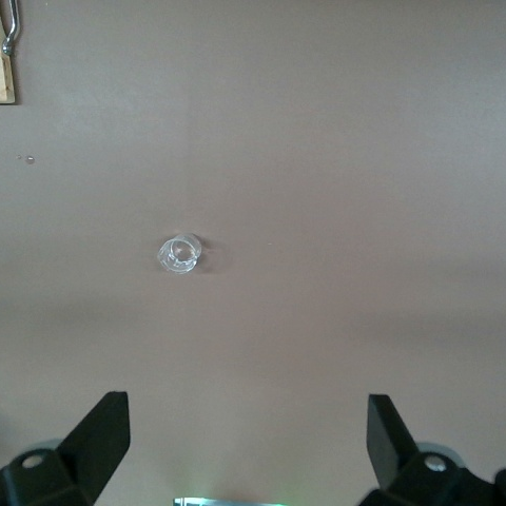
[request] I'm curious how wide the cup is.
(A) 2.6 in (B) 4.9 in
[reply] (A)
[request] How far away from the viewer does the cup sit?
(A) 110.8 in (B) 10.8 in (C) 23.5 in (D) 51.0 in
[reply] (C)
